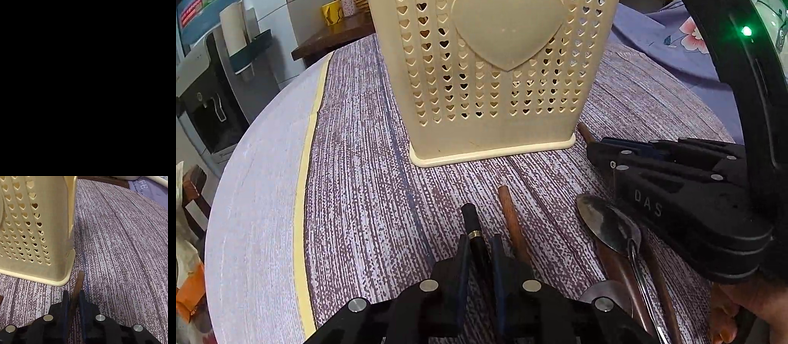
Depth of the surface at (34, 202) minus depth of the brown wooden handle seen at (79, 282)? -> Roughly -3 inches
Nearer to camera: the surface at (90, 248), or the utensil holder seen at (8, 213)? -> The utensil holder seen at (8, 213)
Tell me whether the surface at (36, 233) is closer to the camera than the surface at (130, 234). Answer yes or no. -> Yes
